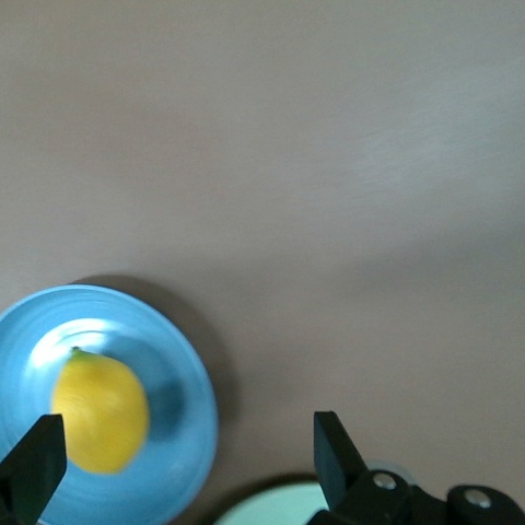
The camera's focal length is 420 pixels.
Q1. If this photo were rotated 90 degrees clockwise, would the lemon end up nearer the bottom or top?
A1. Top

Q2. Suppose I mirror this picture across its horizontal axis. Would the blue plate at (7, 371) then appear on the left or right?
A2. Left

